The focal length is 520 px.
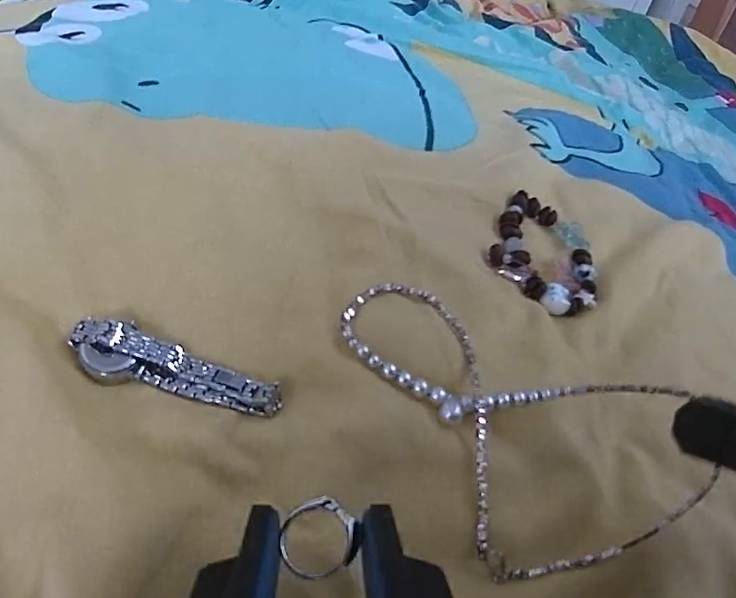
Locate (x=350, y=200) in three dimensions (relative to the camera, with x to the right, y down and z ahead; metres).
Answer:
(-0.007, -0.044, 0.228)

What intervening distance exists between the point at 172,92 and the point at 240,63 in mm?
70

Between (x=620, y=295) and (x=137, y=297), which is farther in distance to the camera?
(x=620, y=295)

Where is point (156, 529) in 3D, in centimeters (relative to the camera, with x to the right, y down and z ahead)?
(-5.5, 5.9, 11.7)

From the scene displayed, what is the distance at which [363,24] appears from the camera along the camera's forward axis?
17.98 inches

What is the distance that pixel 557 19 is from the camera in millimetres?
812

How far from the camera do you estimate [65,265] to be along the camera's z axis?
167mm

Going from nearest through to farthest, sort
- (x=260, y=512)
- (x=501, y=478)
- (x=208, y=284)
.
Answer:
1. (x=260, y=512)
2. (x=501, y=478)
3. (x=208, y=284)

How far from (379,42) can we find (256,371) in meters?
0.370

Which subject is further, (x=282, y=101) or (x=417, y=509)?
(x=282, y=101)

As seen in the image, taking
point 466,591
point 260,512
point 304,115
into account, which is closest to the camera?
point 260,512

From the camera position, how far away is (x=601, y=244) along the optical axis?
27.6cm

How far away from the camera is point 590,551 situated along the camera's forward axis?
14.6cm

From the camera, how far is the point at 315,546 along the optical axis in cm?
12.7

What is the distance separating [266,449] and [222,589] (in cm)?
6.5

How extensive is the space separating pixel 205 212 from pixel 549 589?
186mm

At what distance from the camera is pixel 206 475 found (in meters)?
0.132

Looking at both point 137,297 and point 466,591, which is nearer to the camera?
point 466,591

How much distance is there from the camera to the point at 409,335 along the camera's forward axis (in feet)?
0.609

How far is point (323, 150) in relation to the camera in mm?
252

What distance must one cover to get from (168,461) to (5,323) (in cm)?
7.8

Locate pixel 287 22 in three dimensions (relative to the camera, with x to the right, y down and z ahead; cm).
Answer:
(-6.5, -25.1, 41.5)

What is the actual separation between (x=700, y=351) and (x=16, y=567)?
1.015 feet
